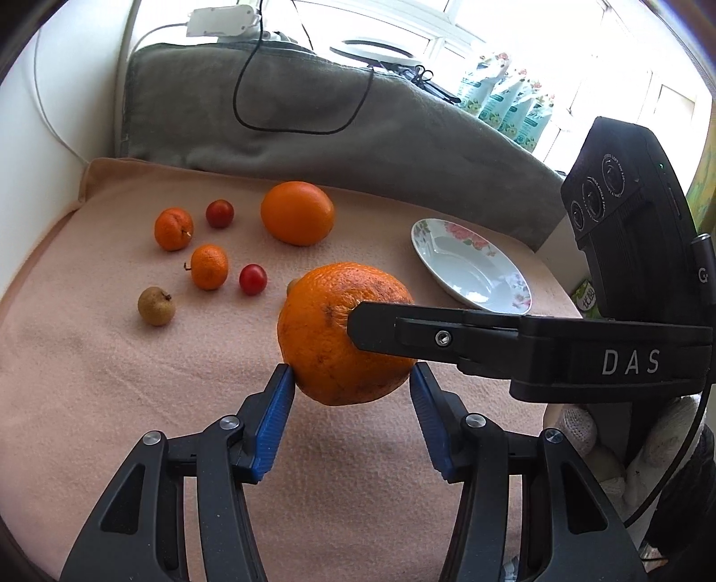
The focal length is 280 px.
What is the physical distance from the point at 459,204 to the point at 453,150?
4.17 inches

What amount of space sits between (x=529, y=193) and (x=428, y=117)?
0.857ft

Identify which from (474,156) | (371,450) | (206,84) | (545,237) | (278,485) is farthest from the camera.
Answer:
(545,237)

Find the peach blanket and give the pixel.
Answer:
[112,381]

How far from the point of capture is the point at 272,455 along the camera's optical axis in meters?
0.08

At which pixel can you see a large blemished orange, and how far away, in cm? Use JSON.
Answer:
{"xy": [322, 340], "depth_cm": 11.0}

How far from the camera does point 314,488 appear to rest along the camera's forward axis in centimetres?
12.5

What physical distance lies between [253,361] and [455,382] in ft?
0.52

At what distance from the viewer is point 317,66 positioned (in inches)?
9.39

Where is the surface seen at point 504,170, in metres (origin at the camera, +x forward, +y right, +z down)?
(0.375, 0.253, -0.212)

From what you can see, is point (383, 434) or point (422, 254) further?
point (422, 254)

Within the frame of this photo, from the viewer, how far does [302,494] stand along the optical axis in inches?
4.72

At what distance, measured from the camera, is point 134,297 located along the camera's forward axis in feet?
0.55

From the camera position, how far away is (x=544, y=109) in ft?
1.40

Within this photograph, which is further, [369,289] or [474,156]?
[474,156]

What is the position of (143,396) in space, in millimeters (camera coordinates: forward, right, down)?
(125, -129, 61)

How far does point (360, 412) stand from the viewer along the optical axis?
16.9 cm

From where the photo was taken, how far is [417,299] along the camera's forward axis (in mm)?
273

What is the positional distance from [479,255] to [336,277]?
0.31 meters

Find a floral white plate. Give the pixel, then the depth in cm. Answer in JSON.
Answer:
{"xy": [470, 264], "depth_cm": 35.5}

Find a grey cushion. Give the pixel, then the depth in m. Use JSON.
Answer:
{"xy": [313, 148], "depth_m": 0.309}
